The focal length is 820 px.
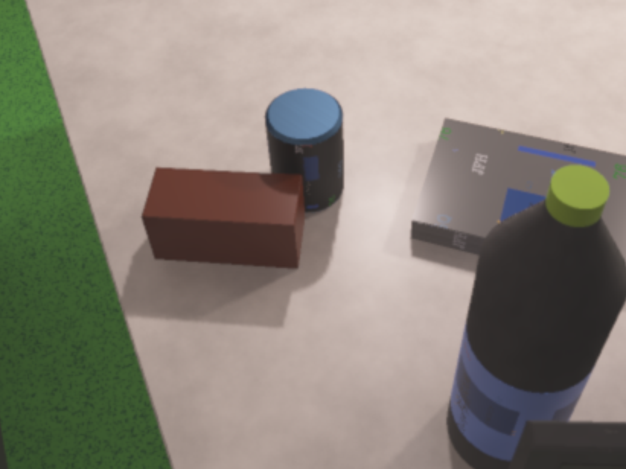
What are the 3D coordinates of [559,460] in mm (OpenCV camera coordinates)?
(64, 58, 221)

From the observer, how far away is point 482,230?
77.0 centimetres

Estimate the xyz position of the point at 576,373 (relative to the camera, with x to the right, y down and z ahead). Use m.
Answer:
(0.164, 0.086, 0.525)

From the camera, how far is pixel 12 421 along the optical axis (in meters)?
1.416

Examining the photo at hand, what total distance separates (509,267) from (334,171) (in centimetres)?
33.0

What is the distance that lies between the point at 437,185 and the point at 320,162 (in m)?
0.124

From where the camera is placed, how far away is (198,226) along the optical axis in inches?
29.30

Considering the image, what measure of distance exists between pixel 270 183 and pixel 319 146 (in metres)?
0.058

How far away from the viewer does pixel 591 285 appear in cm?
46.5

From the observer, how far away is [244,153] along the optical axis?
0.875 meters

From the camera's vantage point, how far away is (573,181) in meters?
0.441

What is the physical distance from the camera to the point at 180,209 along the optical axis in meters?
0.744

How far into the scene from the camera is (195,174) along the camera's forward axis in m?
0.768

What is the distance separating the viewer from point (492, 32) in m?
0.974

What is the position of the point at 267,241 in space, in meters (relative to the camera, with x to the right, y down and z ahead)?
(-0.042, 0.006, 0.753)
